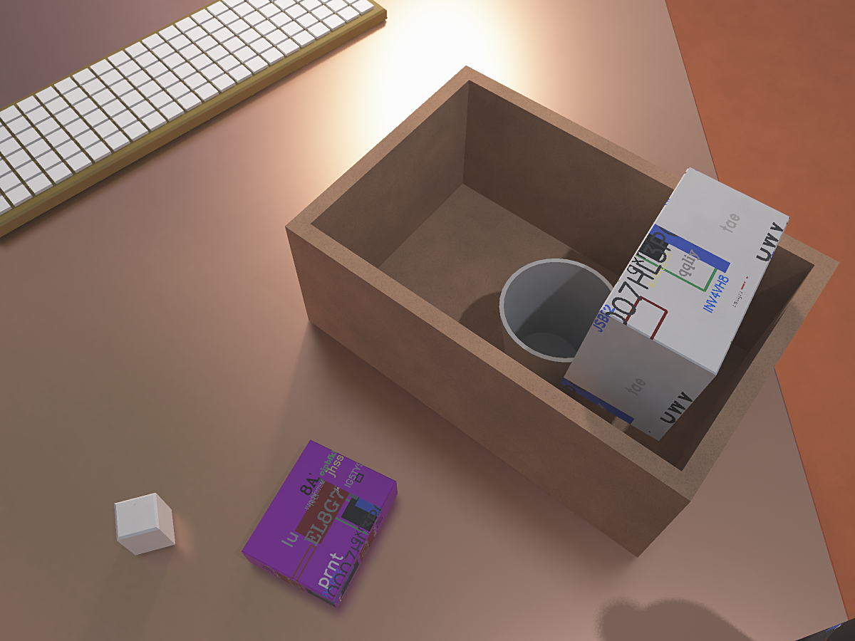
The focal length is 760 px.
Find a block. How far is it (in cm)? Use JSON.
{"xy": [144, 523], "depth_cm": 48.3}
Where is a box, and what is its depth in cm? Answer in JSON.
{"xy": [677, 305], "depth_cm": 41.5}
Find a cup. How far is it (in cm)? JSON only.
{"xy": [550, 314], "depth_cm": 57.7}
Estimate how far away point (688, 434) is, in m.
0.554
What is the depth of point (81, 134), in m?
0.691
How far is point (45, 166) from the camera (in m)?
0.668
